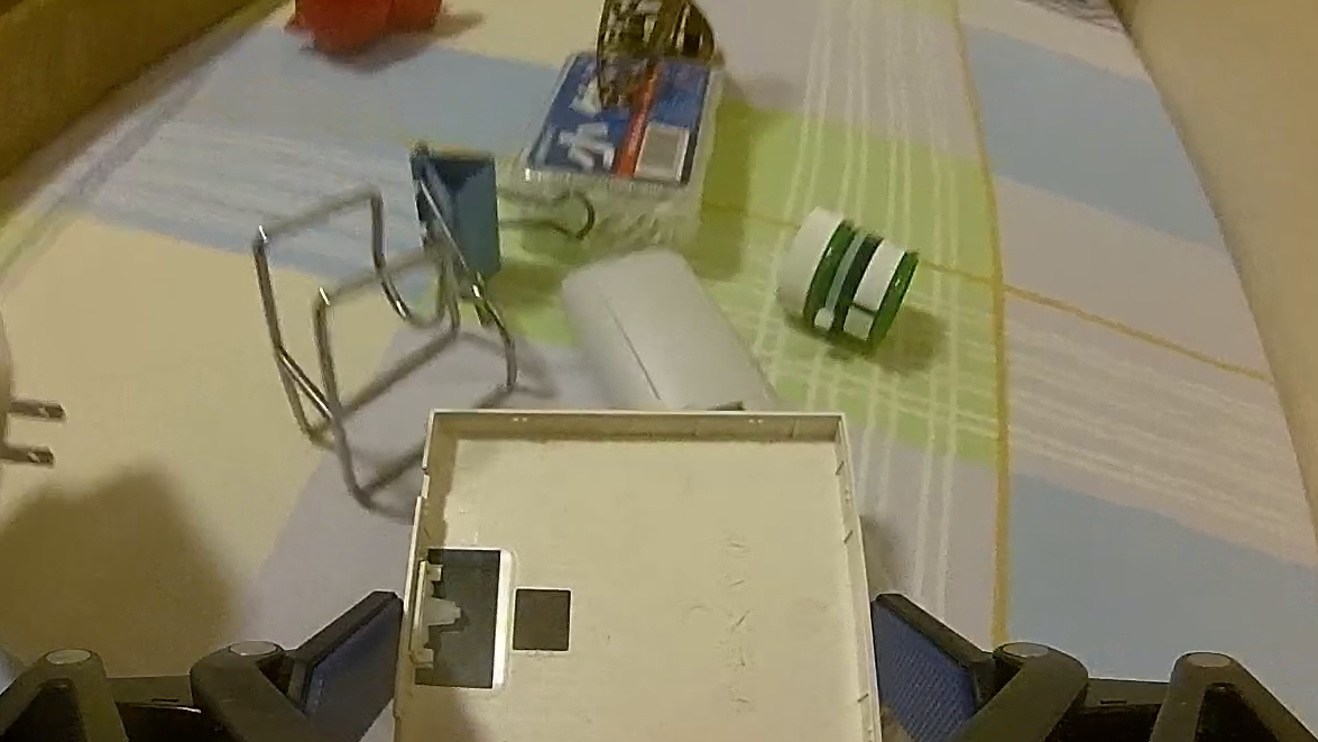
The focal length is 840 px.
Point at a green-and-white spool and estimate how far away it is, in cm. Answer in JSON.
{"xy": [841, 278], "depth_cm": 21.8}
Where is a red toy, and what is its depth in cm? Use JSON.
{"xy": [356, 5], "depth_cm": 31.3}
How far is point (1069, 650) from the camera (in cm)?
17.8
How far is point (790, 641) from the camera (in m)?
0.141
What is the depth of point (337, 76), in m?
0.324
